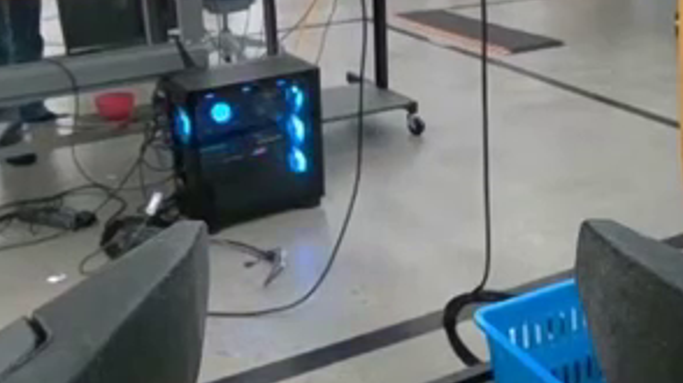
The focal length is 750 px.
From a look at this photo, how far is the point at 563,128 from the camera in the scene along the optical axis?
2.439m

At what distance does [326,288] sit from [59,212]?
33.96 inches

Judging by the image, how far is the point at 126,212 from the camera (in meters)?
2.091

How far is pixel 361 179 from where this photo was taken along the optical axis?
2.215 metres

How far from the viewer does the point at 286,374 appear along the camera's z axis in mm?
1452

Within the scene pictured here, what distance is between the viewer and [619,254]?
0.095 meters

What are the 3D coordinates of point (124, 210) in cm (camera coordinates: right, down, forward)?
(-61.2, 4.9, 211.2)

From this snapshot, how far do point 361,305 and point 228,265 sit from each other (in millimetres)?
361

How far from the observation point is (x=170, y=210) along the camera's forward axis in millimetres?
2116

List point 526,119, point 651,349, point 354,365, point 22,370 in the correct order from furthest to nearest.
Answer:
1. point 526,119
2. point 354,365
3. point 651,349
4. point 22,370

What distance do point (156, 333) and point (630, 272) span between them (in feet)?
0.183

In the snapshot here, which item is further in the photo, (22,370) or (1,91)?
(1,91)

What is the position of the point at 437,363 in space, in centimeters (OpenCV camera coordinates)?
(17.9, 31.8, 145.9)

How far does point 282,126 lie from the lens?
2024mm

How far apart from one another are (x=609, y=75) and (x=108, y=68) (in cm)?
193.1

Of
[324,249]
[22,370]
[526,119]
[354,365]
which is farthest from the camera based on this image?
[526,119]

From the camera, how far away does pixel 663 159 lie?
7.256 feet

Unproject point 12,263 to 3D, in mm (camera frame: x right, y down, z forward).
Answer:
(-818, 176, 1865)

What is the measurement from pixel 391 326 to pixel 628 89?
1.627 metres

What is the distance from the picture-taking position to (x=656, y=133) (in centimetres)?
237.4

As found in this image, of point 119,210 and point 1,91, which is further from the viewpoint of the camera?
point 119,210

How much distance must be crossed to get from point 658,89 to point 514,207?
109.4 cm
